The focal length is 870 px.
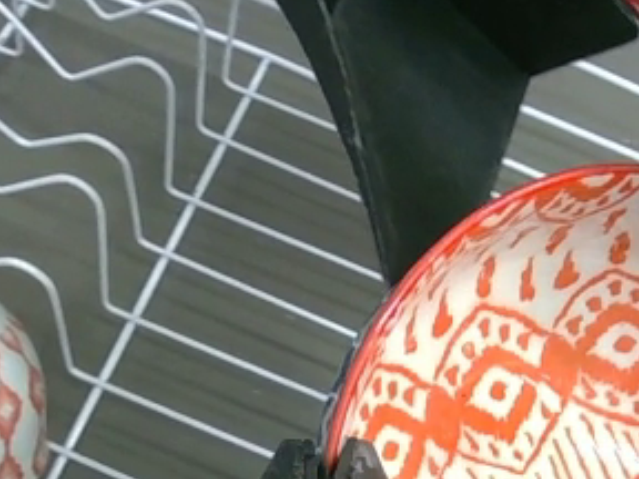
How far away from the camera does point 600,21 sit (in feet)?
0.71

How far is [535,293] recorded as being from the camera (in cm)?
17.0

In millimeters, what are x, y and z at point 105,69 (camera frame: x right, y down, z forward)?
(-95, -75, 399)

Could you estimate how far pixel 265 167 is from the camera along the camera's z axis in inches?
15.32

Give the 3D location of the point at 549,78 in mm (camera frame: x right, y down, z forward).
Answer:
(114, -79, 444)

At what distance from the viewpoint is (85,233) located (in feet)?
1.19

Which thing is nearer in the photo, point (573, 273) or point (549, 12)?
point (573, 273)

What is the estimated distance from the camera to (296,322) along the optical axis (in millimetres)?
358

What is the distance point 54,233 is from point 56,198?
16 millimetres

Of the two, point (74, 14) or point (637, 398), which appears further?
point (74, 14)

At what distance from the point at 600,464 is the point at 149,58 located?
295mm

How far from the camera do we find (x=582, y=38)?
223 mm

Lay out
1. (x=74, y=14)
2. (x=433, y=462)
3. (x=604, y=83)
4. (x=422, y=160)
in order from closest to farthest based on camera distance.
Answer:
(x=433, y=462) → (x=422, y=160) → (x=74, y=14) → (x=604, y=83)

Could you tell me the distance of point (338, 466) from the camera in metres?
0.13

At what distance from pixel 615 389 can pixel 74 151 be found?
10.64 inches

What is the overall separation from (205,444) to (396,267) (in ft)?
0.50

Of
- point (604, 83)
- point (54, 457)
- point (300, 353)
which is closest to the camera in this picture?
point (54, 457)

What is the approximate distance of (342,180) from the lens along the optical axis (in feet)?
1.28

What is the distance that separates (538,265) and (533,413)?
0.03m

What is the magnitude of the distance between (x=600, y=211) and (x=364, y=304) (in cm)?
20.9

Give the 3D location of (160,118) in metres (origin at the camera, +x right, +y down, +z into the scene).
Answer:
(-0.070, -0.052, 0.393)

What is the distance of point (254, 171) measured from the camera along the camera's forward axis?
38.7cm

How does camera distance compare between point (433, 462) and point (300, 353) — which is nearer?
point (433, 462)
